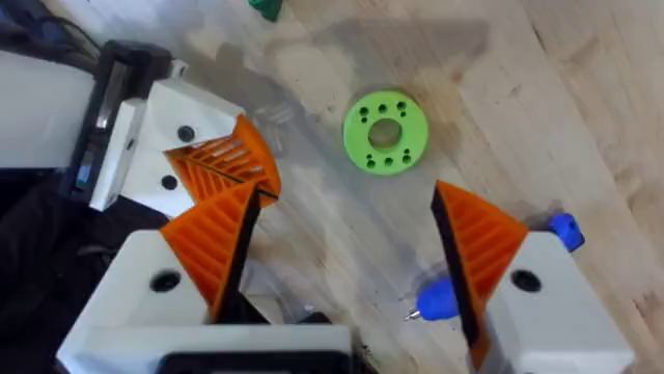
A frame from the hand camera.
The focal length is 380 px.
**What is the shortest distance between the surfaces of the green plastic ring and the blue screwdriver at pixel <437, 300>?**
approximately 6 in

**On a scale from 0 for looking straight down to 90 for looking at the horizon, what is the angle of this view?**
approximately 22 degrees

